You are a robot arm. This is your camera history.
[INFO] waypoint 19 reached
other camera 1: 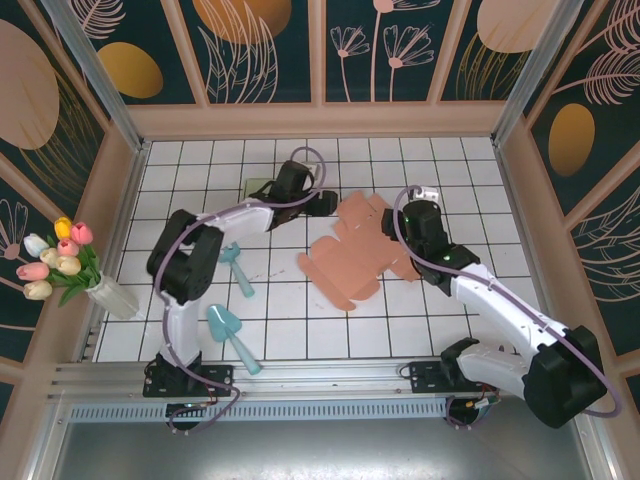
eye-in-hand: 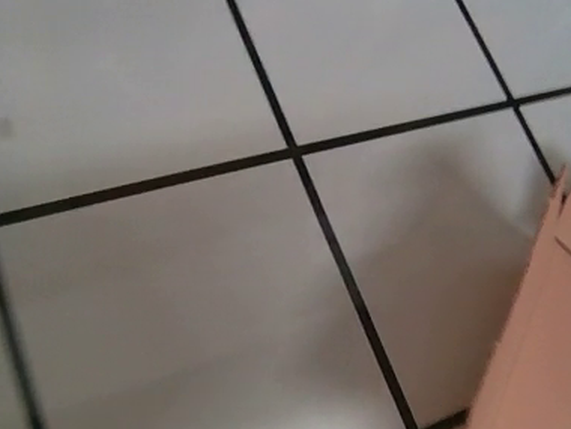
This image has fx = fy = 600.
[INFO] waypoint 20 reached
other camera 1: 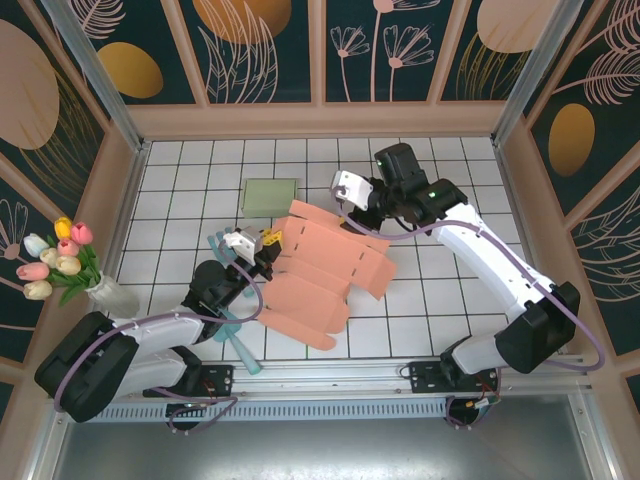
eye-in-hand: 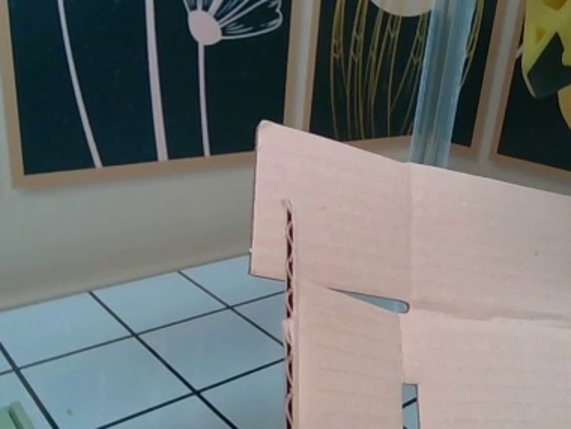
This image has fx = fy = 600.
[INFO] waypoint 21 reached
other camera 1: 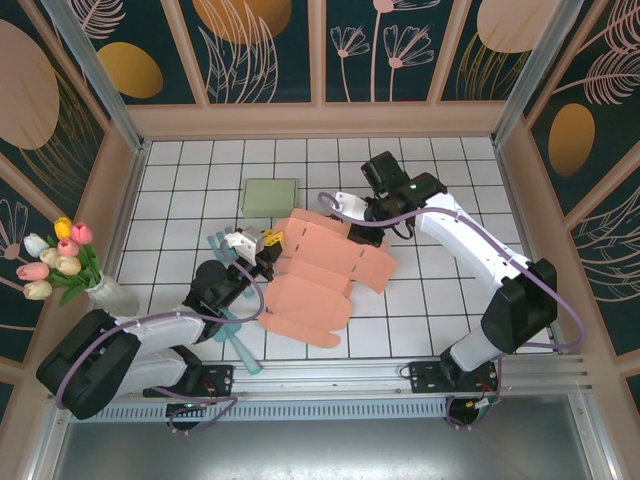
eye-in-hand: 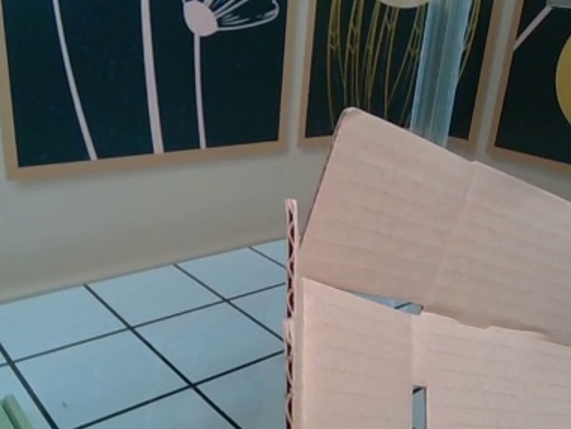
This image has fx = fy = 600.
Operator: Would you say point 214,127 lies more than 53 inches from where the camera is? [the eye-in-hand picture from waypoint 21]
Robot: No
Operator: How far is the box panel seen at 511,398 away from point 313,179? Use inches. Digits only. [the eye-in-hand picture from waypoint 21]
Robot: 25
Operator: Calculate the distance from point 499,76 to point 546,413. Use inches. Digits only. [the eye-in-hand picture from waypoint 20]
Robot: 29
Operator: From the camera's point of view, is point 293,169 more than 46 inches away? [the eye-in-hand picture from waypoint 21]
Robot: No
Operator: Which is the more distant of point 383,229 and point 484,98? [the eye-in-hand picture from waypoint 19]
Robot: point 484,98
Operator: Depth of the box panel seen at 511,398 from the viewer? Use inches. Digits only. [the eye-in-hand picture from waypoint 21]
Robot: 6
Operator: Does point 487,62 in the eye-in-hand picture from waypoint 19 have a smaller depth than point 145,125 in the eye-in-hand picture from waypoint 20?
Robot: Yes
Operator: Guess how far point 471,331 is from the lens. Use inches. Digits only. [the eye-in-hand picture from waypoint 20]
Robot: 6
